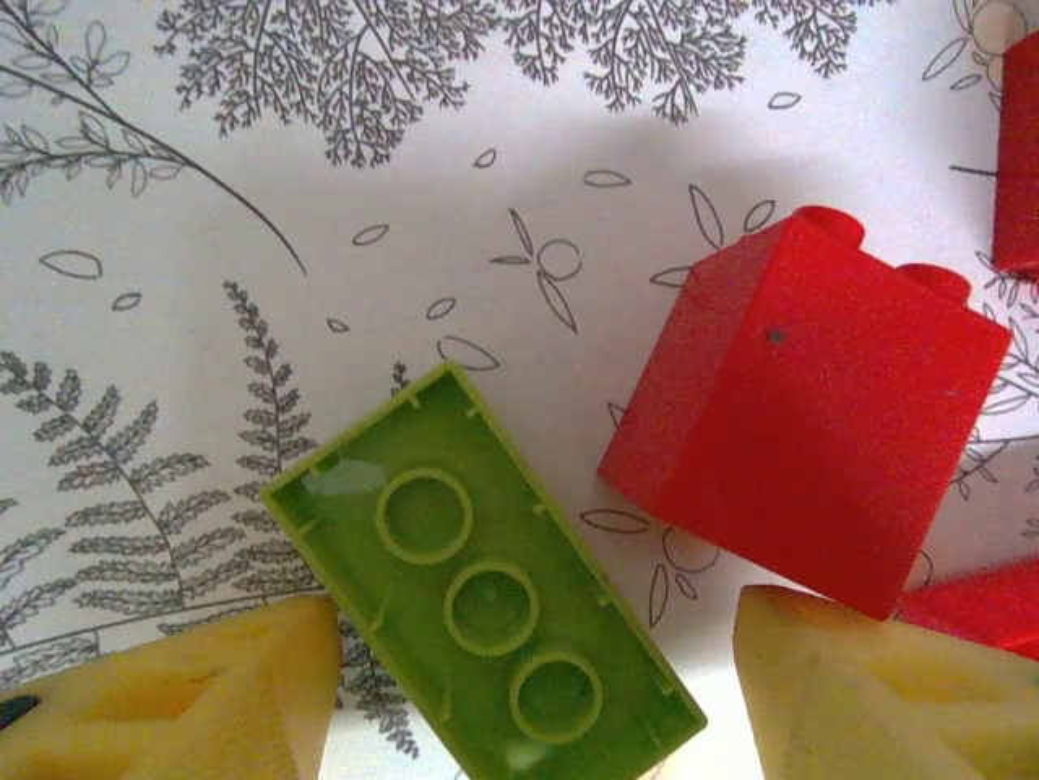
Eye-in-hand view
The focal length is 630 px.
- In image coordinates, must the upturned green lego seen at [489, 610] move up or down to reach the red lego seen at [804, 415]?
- up
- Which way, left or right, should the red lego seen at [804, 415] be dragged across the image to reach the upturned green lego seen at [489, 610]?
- left
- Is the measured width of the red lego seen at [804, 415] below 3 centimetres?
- no
